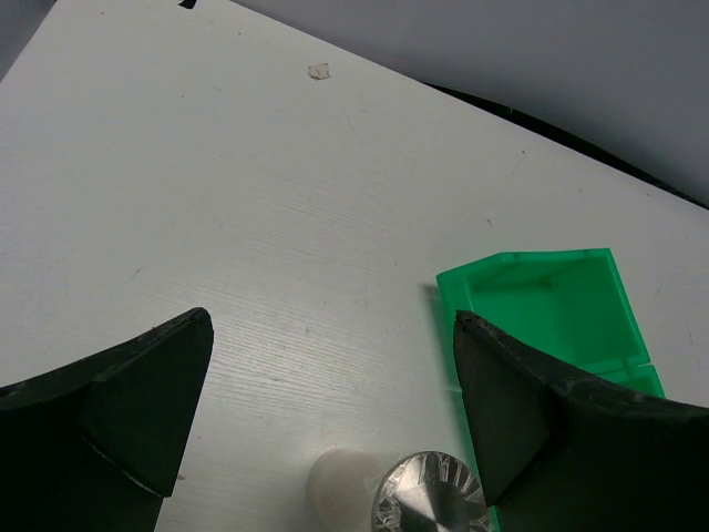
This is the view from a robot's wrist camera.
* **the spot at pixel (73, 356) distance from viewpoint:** 33.1 centimeters
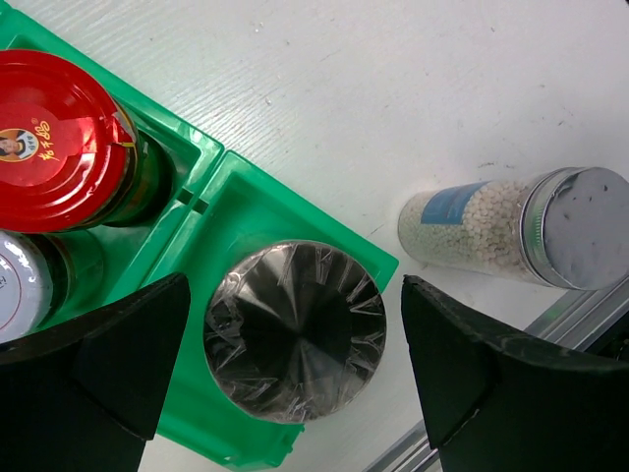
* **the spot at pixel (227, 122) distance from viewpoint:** 28.5 centimeters
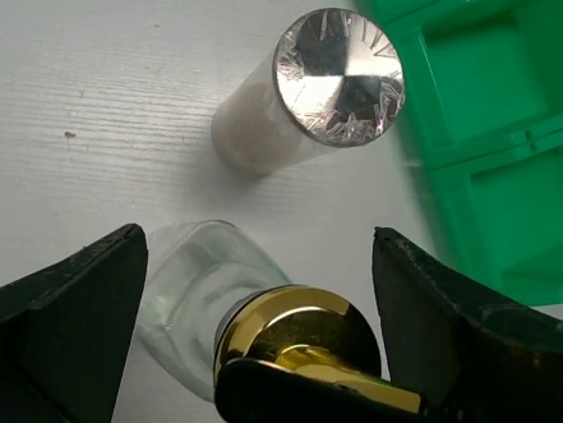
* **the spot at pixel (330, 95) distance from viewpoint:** 23.3 centimeters
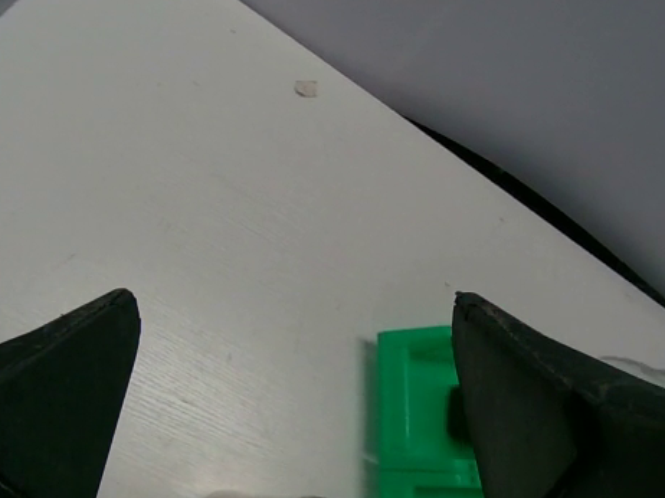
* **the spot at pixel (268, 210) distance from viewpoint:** 54.9 centimeters
